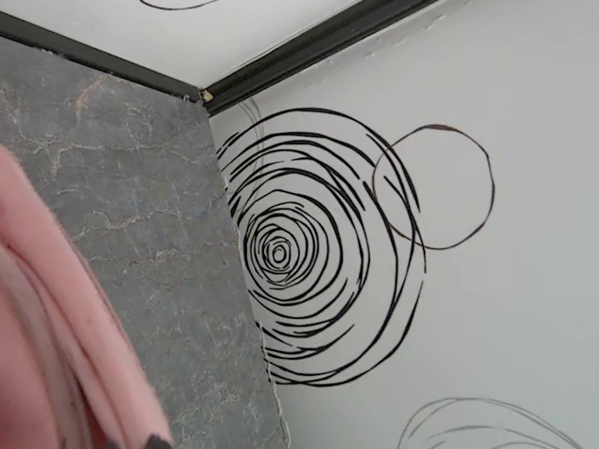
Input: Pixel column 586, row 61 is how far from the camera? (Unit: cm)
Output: 57.2 centimetres
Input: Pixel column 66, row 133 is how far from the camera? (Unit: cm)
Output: 42.5 centimetres
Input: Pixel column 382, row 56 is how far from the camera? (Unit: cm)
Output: 64.7 centimetres
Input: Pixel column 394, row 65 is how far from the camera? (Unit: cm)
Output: 64.0 centimetres
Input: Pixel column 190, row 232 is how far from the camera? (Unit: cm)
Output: 55.8 centimetres
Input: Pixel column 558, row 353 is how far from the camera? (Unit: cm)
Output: 57.6 centimetres
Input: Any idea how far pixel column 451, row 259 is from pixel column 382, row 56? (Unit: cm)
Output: 22.3 centimetres
